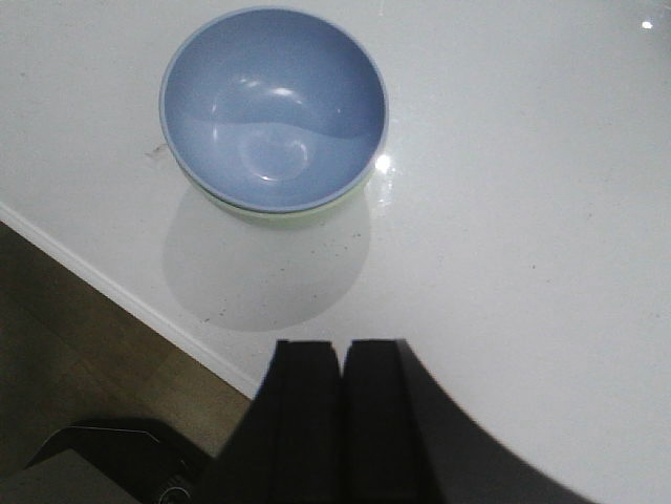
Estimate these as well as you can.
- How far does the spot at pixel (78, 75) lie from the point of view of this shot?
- 0.410 m
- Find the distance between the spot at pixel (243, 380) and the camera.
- 0.317 m
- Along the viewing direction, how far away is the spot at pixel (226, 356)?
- 0.323 m
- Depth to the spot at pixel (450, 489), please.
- 0.071 m
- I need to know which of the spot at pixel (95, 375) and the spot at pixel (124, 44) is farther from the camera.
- The spot at pixel (95, 375)
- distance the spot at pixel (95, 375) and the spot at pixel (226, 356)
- 0.842 m
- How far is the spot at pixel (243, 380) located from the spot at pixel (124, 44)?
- 0.290 m
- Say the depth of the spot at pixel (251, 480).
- 0.075 m
